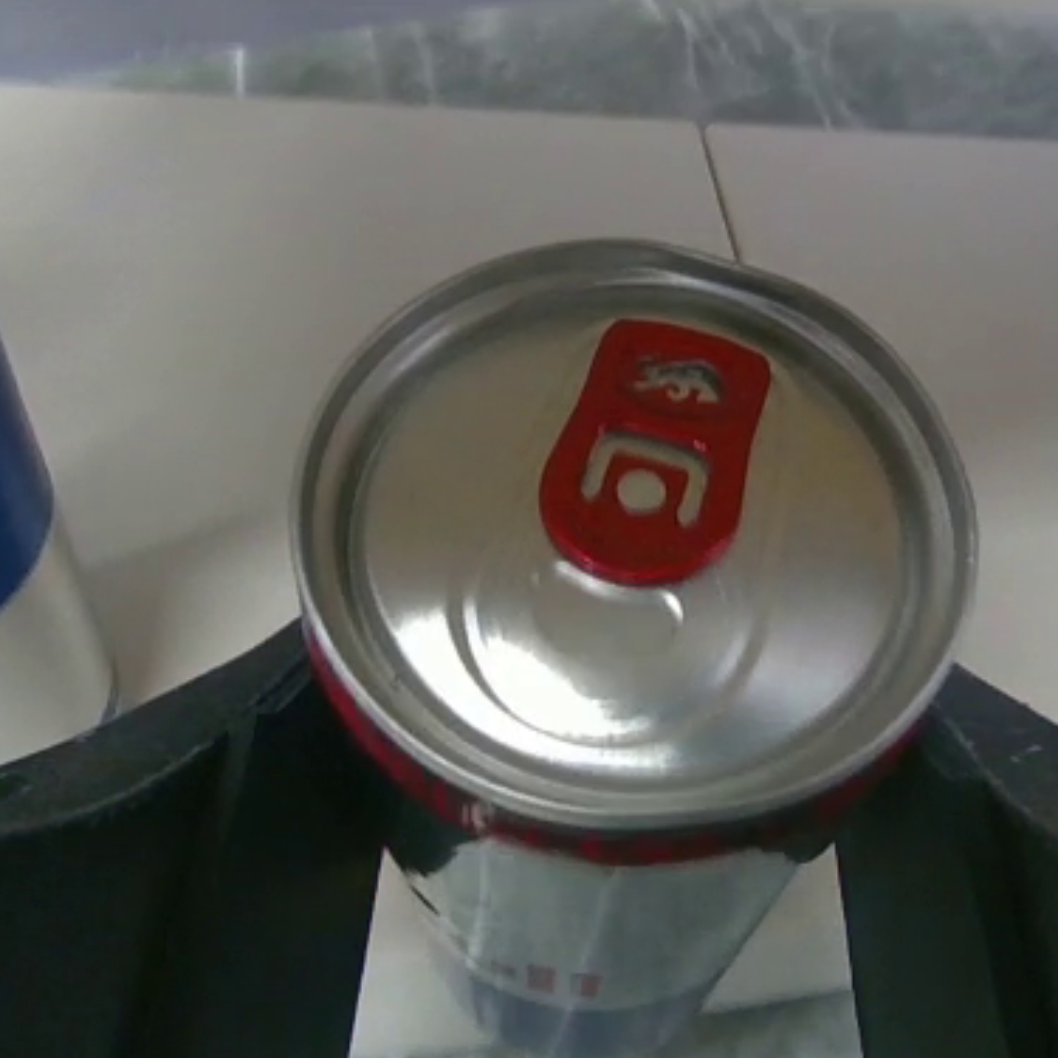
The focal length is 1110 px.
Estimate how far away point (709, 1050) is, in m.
0.212
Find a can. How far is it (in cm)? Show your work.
Pixel: (636, 503)
Edges: (325, 402), (844, 810)
Size in pixels = √((844 - 325)² + (810 - 402)²) = 660 px
Real size ≈ 5.1 cm
Depth = focal length × real size / size in pixels = 1110 × 5.1 / 660 = 8.6 cm
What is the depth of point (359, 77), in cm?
37.1
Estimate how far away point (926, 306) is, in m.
0.320
